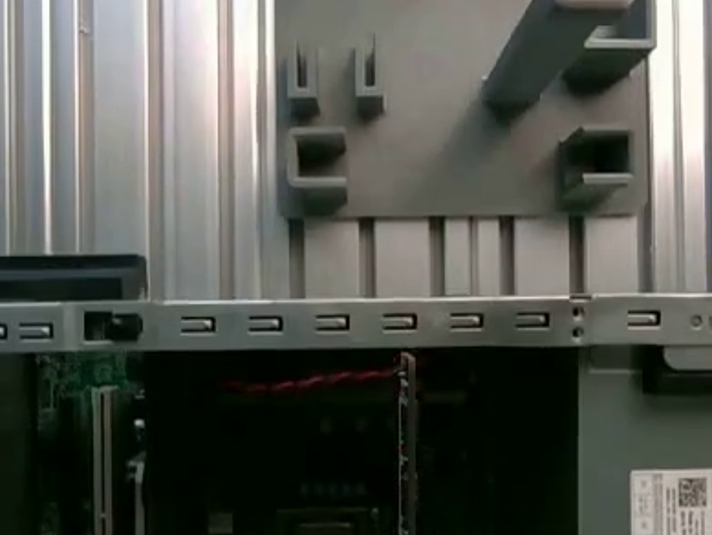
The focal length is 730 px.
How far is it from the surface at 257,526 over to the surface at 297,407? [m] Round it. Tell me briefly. Close to 0.07 m.
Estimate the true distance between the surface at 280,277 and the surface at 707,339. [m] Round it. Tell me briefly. Somewhere around 0.23 m.
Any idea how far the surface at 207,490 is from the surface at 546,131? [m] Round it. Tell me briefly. roughly 0.27 m
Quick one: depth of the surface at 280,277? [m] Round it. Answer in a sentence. The depth is 0.41 m.
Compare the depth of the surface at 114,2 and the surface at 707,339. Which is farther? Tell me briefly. The surface at 114,2, by depth.
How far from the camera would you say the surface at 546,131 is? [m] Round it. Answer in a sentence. That's 0.41 m.
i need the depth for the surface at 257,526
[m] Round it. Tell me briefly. 0.38 m from the camera.
